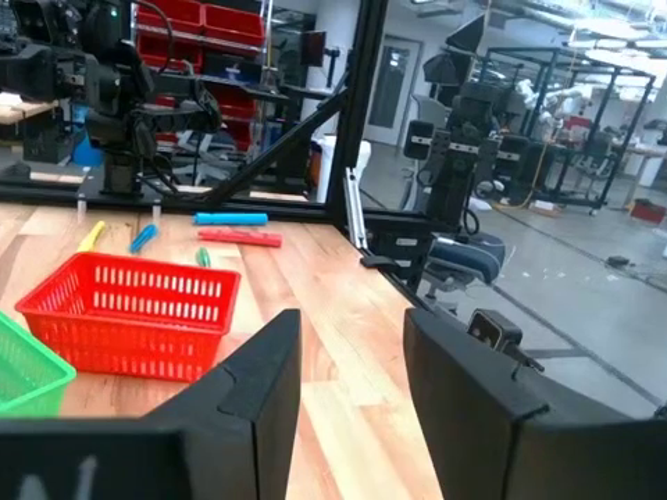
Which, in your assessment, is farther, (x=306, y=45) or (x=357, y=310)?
(x=306, y=45)

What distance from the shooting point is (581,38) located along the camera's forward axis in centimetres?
423.4

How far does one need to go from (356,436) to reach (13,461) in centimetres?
32.8

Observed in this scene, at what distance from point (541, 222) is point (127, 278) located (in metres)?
4.367

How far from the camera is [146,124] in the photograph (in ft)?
2.153

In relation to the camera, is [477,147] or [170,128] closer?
[170,128]

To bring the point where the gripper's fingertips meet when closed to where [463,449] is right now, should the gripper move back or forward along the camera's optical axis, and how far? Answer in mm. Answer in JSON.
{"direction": "back", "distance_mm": 34}

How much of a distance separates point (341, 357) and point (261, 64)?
465.1 cm

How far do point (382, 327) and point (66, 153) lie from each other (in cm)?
202.5

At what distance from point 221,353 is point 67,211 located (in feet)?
1.335

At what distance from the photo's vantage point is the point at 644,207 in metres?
4.054

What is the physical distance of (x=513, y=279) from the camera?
311.2cm

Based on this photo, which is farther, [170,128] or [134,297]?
[170,128]

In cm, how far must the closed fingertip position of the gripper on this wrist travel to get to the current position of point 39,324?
30.4

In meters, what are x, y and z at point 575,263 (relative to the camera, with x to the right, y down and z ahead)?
(1.967, 0.108, 3.722)

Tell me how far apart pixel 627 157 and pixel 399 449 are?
470.3 cm

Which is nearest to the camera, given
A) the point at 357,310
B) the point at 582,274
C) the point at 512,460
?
the point at 512,460

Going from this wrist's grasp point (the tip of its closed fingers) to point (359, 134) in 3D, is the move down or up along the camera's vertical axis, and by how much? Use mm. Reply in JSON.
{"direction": "up", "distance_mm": 221}

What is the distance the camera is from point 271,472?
70 millimetres

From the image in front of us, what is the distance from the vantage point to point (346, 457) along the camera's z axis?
1.034 ft

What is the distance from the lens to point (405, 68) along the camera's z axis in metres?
4.567

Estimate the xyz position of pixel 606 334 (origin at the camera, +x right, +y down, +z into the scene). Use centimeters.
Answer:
(154.5, 47.7, 259.4)

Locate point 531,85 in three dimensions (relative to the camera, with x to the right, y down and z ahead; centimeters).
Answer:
(189.3, -158.0, 438.4)

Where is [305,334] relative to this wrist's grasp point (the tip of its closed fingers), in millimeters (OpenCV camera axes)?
(-35, 66, 348)

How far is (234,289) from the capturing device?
396 mm

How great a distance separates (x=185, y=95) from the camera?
0.790 m

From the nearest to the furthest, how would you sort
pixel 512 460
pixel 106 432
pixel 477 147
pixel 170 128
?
1. pixel 106 432
2. pixel 512 460
3. pixel 170 128
4. pixel 477 147
